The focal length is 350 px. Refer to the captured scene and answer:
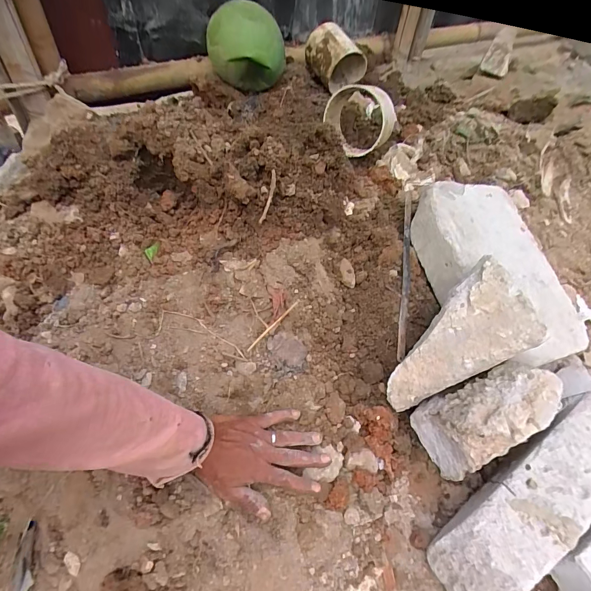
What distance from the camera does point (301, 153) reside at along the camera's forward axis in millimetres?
520

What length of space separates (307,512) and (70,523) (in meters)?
0.29

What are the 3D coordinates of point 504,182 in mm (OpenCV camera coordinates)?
(443, -239, 739)

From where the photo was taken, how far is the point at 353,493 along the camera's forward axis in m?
0.45

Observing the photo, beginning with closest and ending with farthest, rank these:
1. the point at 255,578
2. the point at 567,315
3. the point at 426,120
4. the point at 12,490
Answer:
the point at 255,578, the point at 12,490, the point at 567,315, the point at 426,120

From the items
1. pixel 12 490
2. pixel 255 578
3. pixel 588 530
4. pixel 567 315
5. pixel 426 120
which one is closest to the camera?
pixel 588 530

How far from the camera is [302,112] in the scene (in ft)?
2.33

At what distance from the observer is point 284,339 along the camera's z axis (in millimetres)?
494

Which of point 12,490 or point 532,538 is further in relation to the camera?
point 12,490

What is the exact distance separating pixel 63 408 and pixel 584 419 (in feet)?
1.71

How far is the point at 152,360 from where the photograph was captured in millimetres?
457

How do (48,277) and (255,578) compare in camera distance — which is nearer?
(255,578)

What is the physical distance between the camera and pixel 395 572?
0.42 m

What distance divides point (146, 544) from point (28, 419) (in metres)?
0.28

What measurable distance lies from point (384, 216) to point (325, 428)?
1.219 feet

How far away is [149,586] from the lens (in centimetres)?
40.3

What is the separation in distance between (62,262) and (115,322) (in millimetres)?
124

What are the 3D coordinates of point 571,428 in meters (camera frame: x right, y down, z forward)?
(0.313, 0.151, 0.394)

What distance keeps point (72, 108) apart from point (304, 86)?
1.899 feet

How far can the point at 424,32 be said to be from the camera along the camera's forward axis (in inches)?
45.55

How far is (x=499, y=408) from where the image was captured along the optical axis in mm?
384

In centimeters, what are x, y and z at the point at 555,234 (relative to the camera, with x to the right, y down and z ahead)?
(55.1, -12.9, 74.0)

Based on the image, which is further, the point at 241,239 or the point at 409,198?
the point at 409,198
